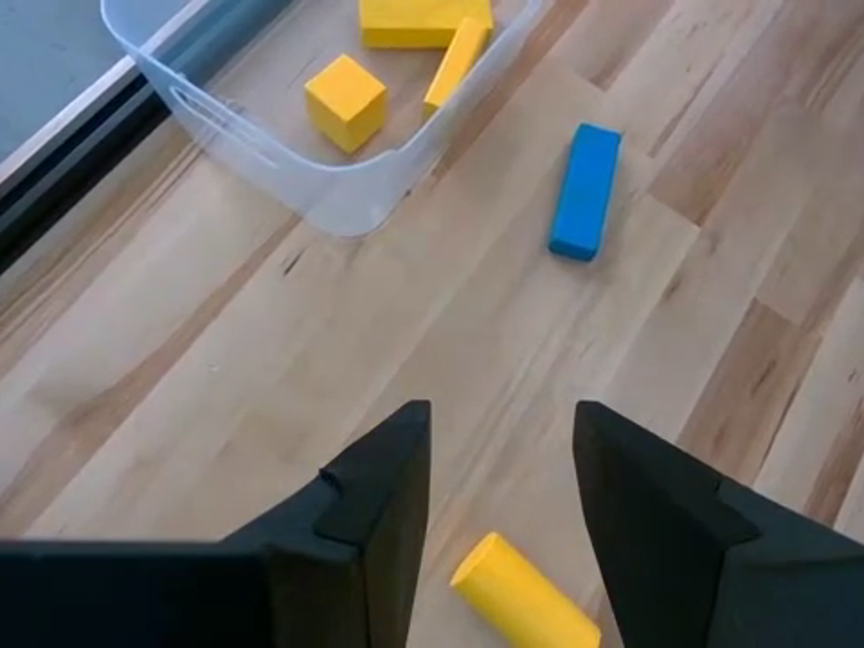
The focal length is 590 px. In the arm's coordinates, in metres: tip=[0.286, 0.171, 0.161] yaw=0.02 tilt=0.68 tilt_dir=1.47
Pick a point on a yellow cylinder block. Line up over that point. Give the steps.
Yellow cylinder block: pixel (519, 594)
Where the gripper would land: (448, 488)
Gap right in the image ≈ 0.027 m
Gap up in the image ≈ -0.044 m
Image right, in the arm's axes = (cos(yaw), sin(yaw)) = (cos(0.02), sin(0.02)) = (1.000, 0.020)
Image up, in the arm's axes = (-sin(yaw), cos(yaw)) = (-0.020, 1.000)
Move = gap right × image right + gap up × image up = 0.027 × (1.000, 0.020) + (-0.044) × (-0.020, 1.000) = (0.028, -0.043) m
Goal = tip + move = (0.286, 0.171) + (0.028, -0.043) = (0.314, 0.128) m
Length of the move = √(0.028² + (-0.043)²) = 0.051 m
Already lined up (within 0.02 m)? 0.051 ≥ 0.02, so no
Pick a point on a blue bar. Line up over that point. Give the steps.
Blue bar: pixel (584, 189)
Where the gripper would land: (448, 488)
Gap right in the image ≈ 0.070 m
Gap up in the image ≈ 0.153 m
Image right, in the arm's axes = (cos(yaw), sin(yaw)) = (cos(0.02), sin(0.02)) = (1.000, 0.020)
Image up, in the arm's axes = (-sin(yaw), cos(yaw)) = (-0.020, 1.000)
Move = gap right × image right + gap up × image up = 0.070 × (1.000, 0.020) + 0.153 × (-0.020, 1.000) = (0.067, 0.154) m
Goal = tip + move = (0.286, 0.171) + (0.067, 0.154) = (0.353, 0.325) m
Length of the move = √(0.067² + 0.154²) = 0.168 m
Already lined up (within 0.02 m)? 0.168 ≥ 0.02, so no
